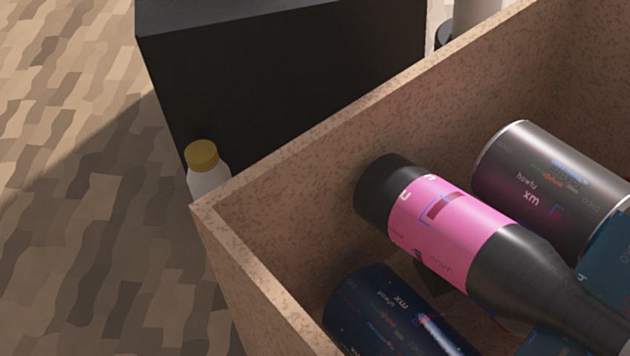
**Is distance camera to the can @ <548, 188> smaller than 80 cm?**
yes

**Compute the depth of the spot at <288, 87> in camera coordinates. Give it in cm. Roughly is fine.**
About 60 cm.

**dist the spot at <352, 140> to the can @ <548, 188>, in cm? Roughly is fine.**
I get 15 cm.

**What depth would a depth sensor at the camera report for the spot at <558, 354>, in cm? Roughly is fine.**
The depth is 41 cm.

**Straight-line distance, the spot at <558, 354> to the spot at <288, 87>, in cm? Roughly is fine.**
Looks like 32 cm.

**Give the depth of the spot at <299, 297> relative to the camera. Give it in cm. Roughly is fine.**
Somewhere near 57 cm.

**Between the spot at <352, 140> and the spot at <426, 271>, which is nearer the lens?**
That's the spot at <352, 140>.

**For this image, determine the depth of the spot at <242, 10>. Give it in cm. Roughly is fine.**
About 54 cm.

